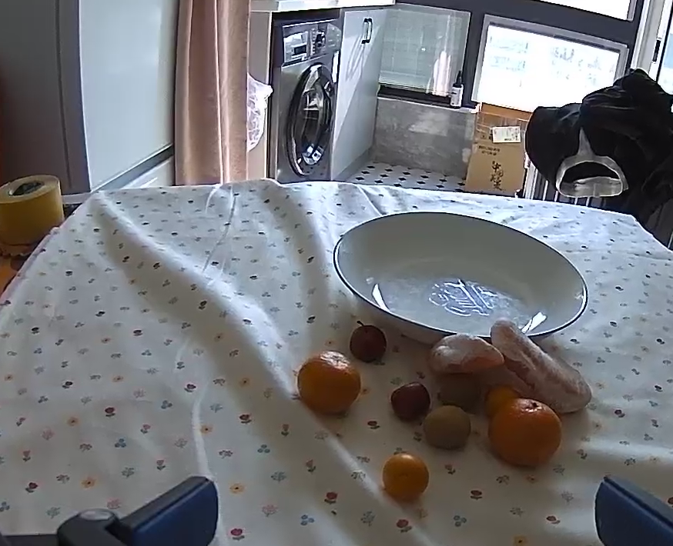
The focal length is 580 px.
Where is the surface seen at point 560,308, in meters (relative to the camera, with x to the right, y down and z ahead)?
(0.181, 0.027, 0.439)

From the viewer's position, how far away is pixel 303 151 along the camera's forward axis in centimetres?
211.2

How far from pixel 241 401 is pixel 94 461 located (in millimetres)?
103

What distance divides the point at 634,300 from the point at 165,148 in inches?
44.20

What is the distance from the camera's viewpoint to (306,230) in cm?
56.7

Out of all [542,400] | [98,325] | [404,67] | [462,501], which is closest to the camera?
[462,501]

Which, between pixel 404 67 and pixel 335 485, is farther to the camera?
pixel 404 67

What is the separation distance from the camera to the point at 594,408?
0.366 metres

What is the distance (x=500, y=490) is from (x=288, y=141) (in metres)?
1.783

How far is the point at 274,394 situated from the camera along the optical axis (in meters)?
0.359

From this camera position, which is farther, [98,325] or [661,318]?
[661,318]

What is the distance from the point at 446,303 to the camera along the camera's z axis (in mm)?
468

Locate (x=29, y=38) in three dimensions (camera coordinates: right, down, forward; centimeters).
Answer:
(-61.2, -47.4, 94.7)

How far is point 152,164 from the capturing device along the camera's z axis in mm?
1278

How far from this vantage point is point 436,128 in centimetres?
298.6

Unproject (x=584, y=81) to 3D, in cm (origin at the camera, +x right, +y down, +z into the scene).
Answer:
(126.0, -104.7, 269.5)

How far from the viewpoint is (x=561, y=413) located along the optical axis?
362 mm

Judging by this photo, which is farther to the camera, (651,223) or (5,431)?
(651,223)

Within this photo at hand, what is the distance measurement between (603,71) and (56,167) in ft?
8.630

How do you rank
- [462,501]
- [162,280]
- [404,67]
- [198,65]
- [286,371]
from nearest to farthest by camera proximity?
[462,501], [286,371], [162,280], [198,65], [404,67]

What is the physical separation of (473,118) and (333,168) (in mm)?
742

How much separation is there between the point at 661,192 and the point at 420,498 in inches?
47.51

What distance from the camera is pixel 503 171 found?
2.620 meters
